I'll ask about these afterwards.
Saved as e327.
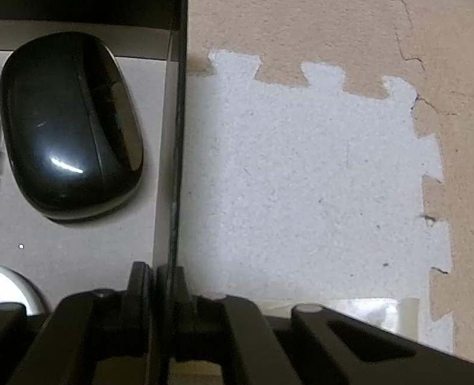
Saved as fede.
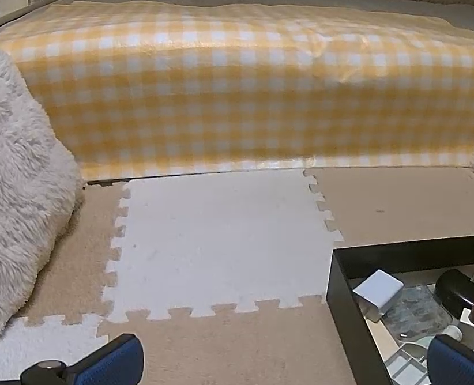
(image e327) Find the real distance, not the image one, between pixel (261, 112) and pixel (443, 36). 14.9cm.
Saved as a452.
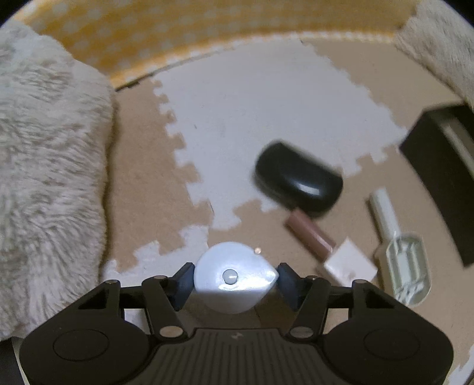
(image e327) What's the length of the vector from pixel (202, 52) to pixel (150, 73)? 2.9cm.
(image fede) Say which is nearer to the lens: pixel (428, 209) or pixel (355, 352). Pixel (355, 352).
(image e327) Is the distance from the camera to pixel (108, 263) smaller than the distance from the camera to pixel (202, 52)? Yes.
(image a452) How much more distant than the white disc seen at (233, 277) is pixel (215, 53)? 17.6cm.
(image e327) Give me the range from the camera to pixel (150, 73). 19.5cm.
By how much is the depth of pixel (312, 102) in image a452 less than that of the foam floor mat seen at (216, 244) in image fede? 29.7cm.
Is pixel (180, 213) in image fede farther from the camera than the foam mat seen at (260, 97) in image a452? Yes.
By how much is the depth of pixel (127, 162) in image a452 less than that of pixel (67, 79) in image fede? 34.3cm.
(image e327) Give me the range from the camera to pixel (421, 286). 19.8cm.
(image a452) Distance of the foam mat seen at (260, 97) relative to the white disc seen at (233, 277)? 22.3cm.
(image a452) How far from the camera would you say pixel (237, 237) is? 18.4cm.
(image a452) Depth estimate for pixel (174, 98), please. 26.0cm.
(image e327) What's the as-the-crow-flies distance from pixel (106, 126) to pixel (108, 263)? 5.4cm.
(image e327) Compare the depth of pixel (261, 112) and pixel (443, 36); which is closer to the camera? Pixel (261, 112).
